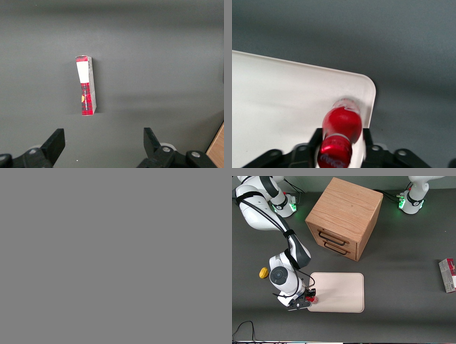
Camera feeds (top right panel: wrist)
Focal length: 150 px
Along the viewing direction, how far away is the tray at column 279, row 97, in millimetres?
Approximately 315 millimetres.
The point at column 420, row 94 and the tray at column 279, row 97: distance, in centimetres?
Approximately 29.6 centimetres.
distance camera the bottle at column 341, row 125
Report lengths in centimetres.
Approximately 15.7 centimetres.
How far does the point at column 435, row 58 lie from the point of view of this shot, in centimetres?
Approximately 29.7 centimetres.
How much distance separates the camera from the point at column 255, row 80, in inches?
Approximately 12.6 inches.
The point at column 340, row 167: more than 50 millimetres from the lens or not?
Yes.
